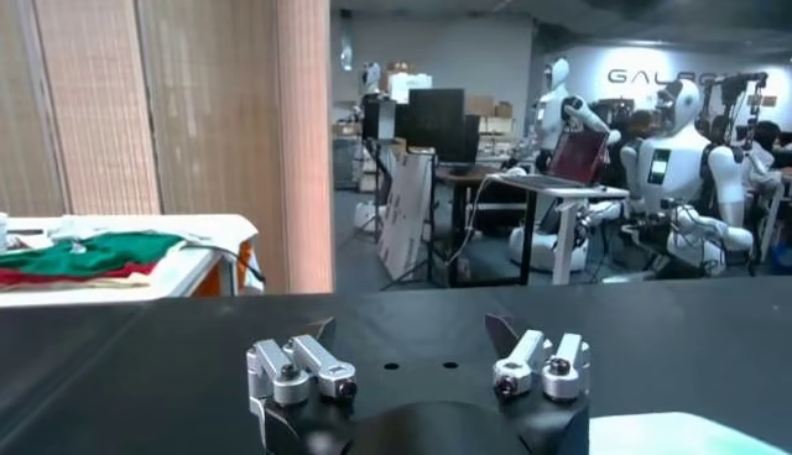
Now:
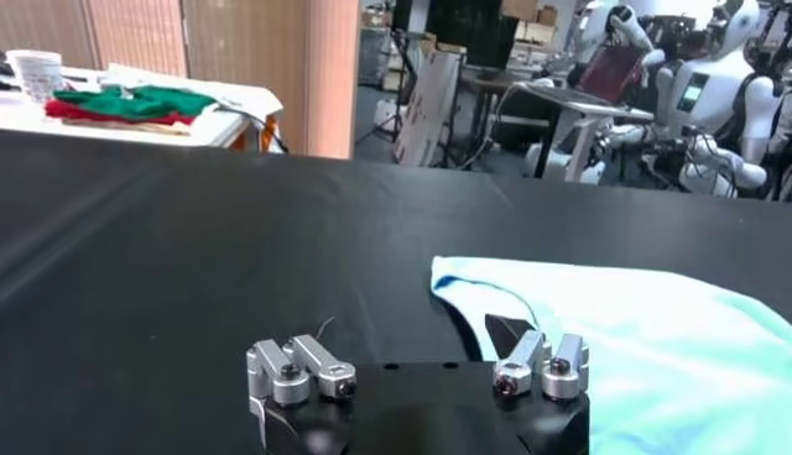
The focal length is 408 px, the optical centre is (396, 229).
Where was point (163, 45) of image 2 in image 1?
[136, 181]
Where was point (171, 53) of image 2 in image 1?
[143, 188]
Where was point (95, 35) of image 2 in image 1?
[67, 178]
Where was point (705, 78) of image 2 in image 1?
[668, 152]
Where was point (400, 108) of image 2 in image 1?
[379, 208]
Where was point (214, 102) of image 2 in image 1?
[181, 239]
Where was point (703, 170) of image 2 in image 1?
[692, 239]
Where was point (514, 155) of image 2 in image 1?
[496, 240]
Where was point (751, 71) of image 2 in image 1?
[708, 142]
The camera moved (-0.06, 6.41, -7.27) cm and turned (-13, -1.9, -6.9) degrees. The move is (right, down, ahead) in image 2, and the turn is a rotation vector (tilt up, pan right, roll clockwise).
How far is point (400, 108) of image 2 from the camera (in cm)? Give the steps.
Same point in image 1: (379, 208)
Lens distortion: small
Corrected for the turn = (379, 208) rotated by (13, 1.9, 6.9) degrees = (401, 112)
Shift in y = 112 - 108 = 4 px, too small to triangulate
Estimated depth ≈ 367.7 cm
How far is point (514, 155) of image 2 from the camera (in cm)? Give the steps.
Same point in image 1: (496, 240)
Lens distortion: small
Corrected for the turn = (496, 240) rotated by (13, 1.9, 6.9) degrees = (516, 159)
Shift in y = 159 - 155 = 4 px, too small to triangulate
Estimated depth ≈ 381.6 cm
